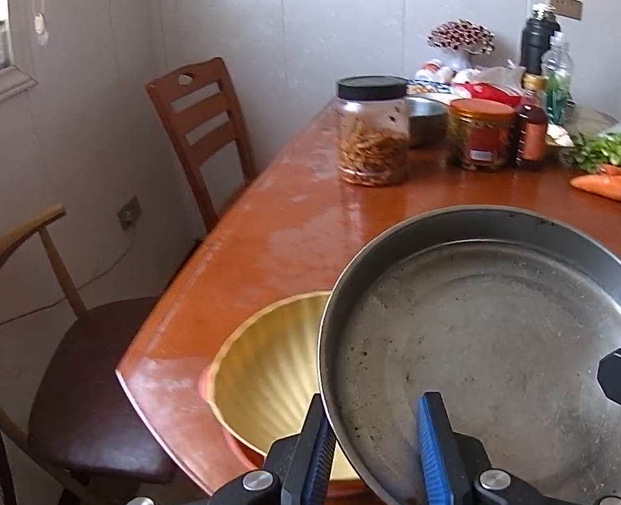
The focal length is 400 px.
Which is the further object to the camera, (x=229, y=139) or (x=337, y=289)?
(x=229, y=139)

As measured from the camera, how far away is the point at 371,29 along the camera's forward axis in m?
1.14

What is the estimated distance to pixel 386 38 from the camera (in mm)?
1147

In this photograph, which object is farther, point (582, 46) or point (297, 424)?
point (582, 46)

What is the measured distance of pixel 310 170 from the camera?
590 mm

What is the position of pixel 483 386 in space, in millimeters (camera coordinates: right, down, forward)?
(61, 47, 125)

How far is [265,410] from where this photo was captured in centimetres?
22.1

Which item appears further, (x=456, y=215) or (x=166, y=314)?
(x=166, y=314)

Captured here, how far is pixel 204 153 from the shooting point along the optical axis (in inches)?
47.01

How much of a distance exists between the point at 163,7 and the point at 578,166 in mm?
1422

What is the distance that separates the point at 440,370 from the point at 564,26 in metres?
1.39

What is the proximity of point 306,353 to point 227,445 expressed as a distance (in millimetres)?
82

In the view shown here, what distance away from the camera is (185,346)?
31.1 centimetres

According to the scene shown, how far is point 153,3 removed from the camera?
1166 mm

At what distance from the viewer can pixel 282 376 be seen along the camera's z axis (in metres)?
0.24

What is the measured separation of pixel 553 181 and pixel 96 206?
116.7 cm

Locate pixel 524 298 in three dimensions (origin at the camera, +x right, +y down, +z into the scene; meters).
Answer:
(0.088, 0.018, 0.145)
